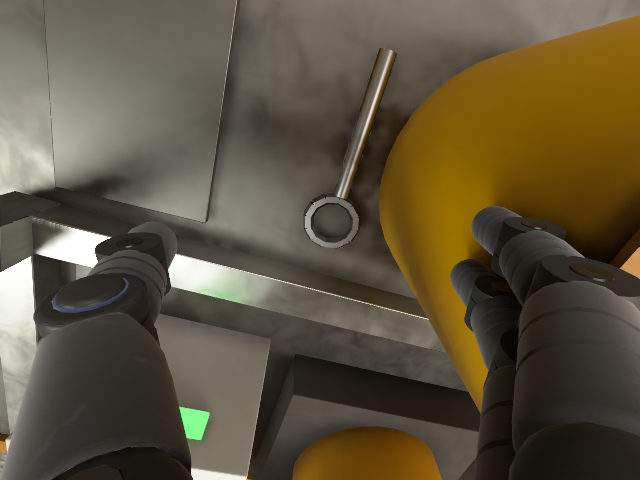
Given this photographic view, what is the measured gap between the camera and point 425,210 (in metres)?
0.251

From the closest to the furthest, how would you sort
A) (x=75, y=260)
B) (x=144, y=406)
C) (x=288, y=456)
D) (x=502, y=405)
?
1. (x=144, y=406)
2. (x=502, y=405)
3. (x=75, y=260)
4. (x=288, y=456)

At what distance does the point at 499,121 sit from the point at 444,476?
64.2 centimetres

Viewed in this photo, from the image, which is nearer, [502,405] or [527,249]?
[502,405]

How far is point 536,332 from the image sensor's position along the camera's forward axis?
6.6cm

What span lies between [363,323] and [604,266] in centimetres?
39.3

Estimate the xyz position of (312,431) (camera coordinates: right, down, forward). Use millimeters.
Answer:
(-12, 317, 498)

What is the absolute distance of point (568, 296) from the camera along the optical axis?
0.233 ft

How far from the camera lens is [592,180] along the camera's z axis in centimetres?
12.1

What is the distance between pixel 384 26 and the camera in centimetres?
35.0

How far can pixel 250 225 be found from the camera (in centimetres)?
44.4

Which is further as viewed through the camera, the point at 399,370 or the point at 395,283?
the point at 399,370

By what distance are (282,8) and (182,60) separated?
0.129 metres

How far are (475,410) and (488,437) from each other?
59.7cm

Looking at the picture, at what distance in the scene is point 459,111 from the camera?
0.259m

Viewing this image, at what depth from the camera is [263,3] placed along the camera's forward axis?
0.338m

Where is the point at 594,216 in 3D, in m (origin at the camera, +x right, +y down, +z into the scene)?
(0.105, -0.009, 0.115)

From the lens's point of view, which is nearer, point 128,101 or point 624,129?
point 624,129

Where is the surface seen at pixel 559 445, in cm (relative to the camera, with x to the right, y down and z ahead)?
(3.3, 2.8, 4.1)

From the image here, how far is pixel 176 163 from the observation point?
39.4cm

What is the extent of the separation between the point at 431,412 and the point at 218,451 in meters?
0.358

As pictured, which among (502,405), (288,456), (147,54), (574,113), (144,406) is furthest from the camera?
(288,456)

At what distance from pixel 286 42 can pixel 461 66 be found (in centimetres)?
21.4
